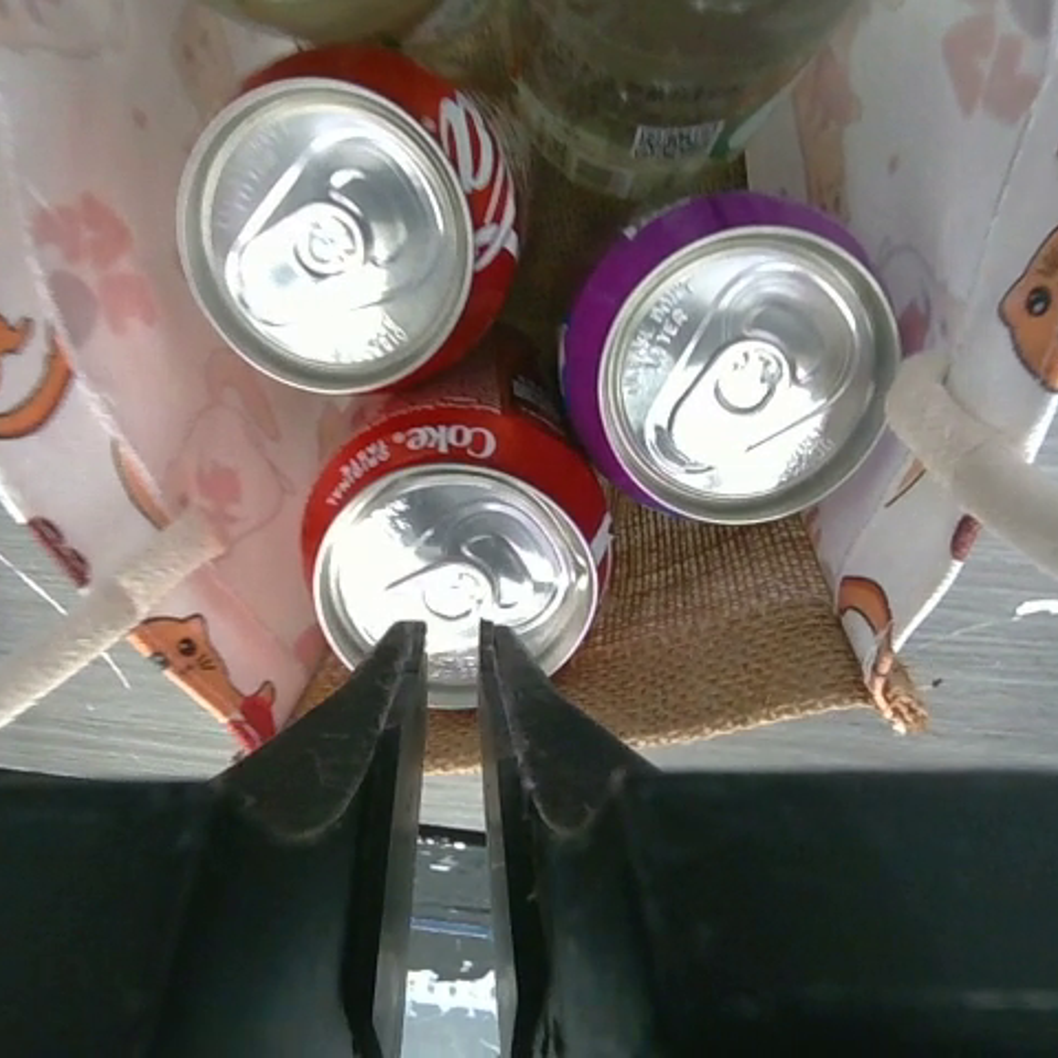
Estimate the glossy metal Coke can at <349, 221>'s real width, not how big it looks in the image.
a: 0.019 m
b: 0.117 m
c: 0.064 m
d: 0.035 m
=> c
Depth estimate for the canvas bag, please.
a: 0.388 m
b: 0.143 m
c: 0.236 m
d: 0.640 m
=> b
